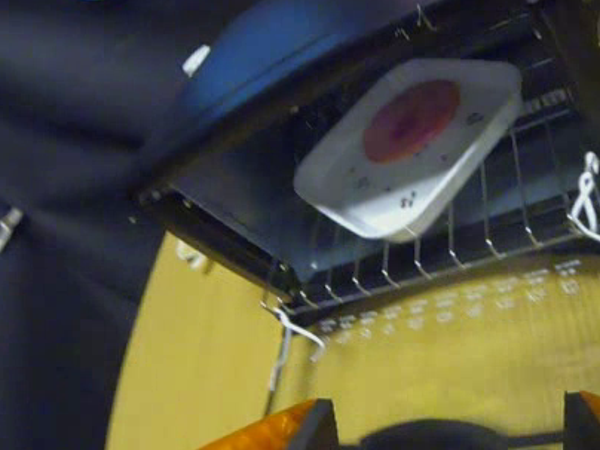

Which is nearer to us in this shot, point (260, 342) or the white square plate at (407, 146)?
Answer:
The white square plate at (407, 146).
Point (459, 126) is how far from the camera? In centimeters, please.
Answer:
27.5 cm.
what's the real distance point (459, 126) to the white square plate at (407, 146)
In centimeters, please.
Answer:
3.7 cm.
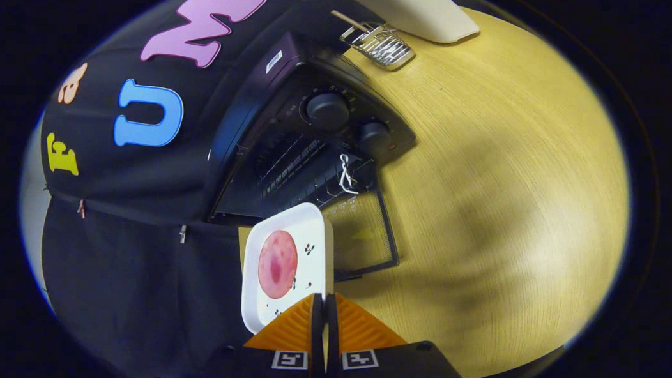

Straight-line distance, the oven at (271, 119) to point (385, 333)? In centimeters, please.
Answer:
20.4 cm.
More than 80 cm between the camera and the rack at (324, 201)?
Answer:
No.
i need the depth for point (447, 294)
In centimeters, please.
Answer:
18.8 cm.
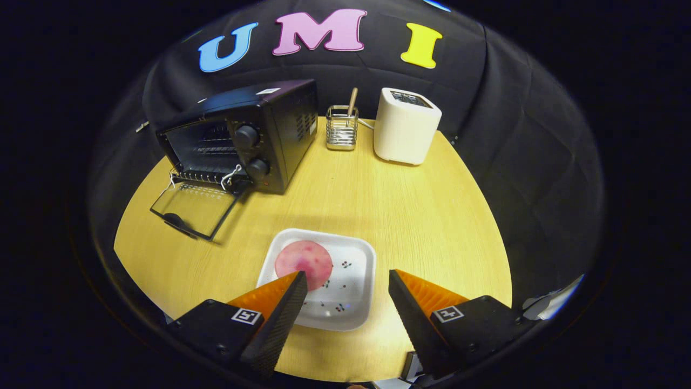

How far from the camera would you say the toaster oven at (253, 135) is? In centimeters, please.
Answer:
20.6 cm.
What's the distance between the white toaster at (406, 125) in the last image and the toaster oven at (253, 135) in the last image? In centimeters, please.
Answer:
28.6 cm.
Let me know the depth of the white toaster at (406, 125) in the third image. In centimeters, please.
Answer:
32.2 cm.
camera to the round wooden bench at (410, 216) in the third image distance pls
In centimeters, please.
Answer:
30.8 cm.
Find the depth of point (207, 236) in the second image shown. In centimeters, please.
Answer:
96.7 cm.
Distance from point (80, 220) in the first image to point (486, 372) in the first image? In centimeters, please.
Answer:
85.8 cm.
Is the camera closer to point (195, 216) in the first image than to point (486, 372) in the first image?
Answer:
No.
